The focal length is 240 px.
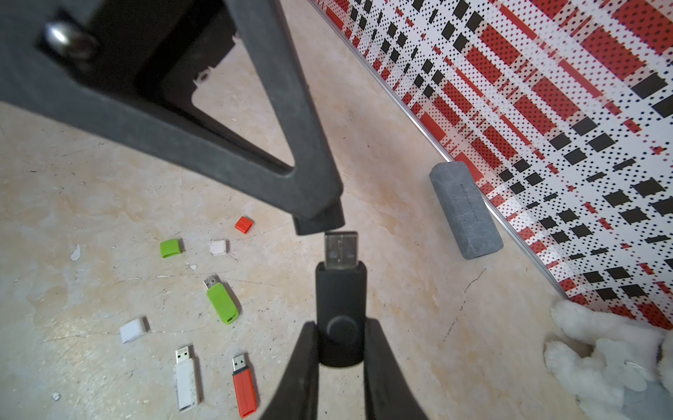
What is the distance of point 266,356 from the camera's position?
270 mm

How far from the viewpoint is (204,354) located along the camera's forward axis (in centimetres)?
25.6

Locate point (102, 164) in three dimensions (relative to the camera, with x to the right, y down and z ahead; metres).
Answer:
(-0.308, -0.051, 0.305)

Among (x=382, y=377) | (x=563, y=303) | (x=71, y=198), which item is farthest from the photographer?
(x=563, y=303)

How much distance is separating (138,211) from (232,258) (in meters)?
0.128

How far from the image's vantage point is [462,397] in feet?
1.011

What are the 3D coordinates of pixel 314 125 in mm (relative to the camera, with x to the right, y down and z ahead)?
(-6, -20, 62)

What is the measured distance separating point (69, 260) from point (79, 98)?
1.073 feet

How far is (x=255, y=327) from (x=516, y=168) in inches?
19.95

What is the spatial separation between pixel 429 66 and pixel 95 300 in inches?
24.34

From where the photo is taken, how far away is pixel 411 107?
0.553 m

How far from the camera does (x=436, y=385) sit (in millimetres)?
306

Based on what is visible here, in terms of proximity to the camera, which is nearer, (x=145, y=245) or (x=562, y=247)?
(x=145, y=245)

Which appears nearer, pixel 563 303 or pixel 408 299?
pixel 408 299

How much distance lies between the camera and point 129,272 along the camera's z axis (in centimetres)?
26.7

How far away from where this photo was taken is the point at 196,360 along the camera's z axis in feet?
0.827

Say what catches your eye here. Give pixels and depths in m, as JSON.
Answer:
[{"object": "cover", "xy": [320, 222], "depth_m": 0.076}, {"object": "usb drive", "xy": [340, 305], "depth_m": 0.087}]

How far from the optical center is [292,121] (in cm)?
6.1
